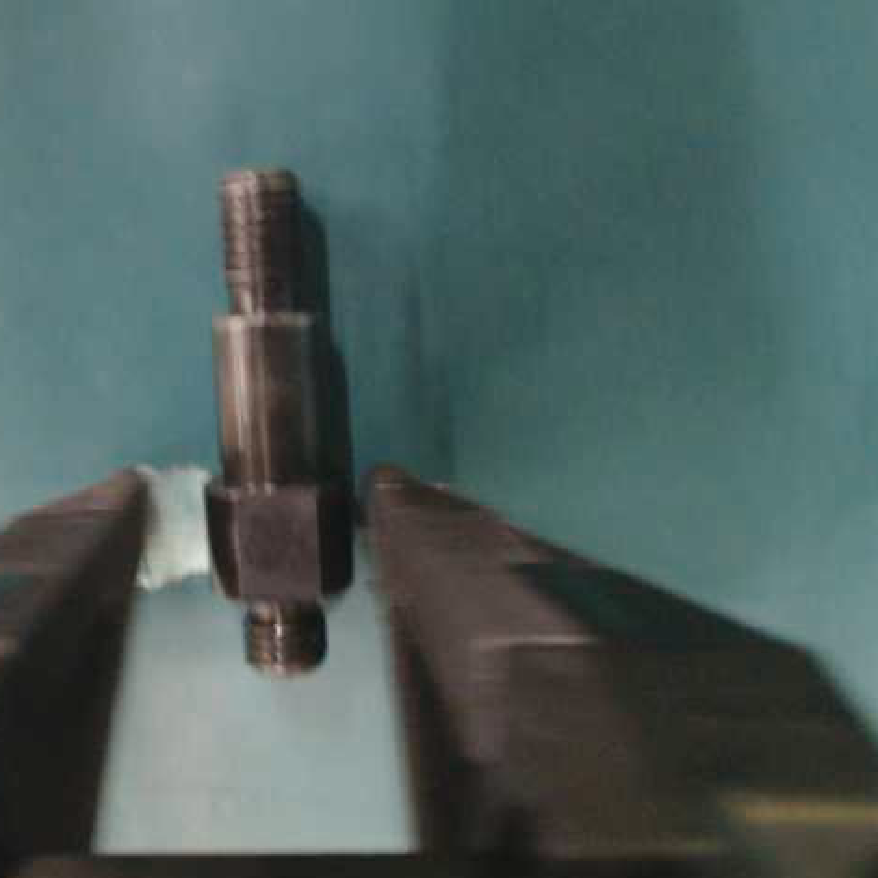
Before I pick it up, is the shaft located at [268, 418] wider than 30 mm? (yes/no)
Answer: no
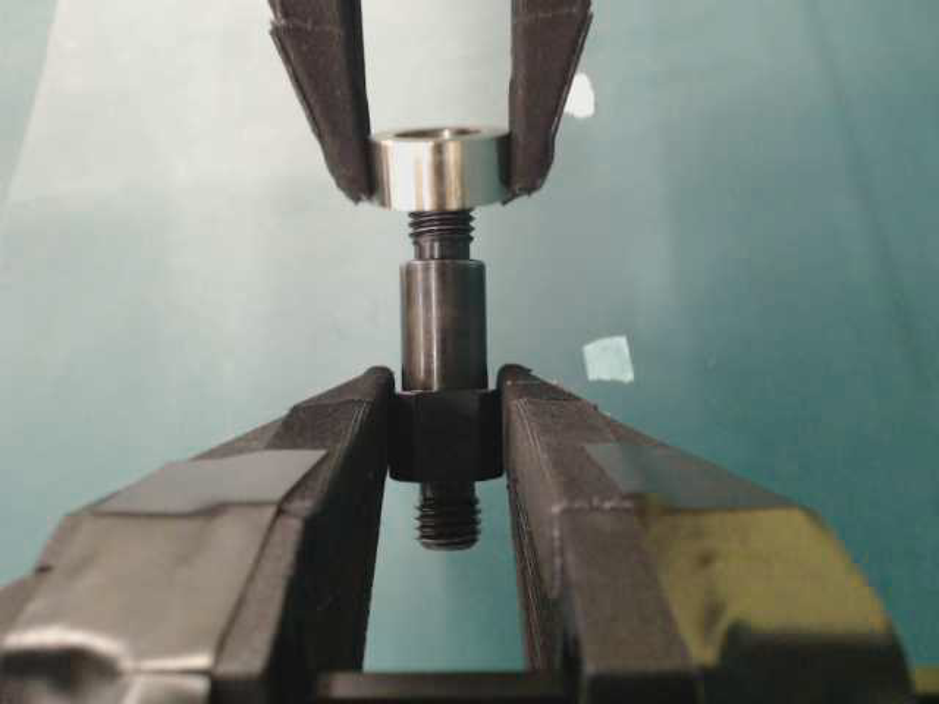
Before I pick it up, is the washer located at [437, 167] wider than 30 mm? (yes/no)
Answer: no
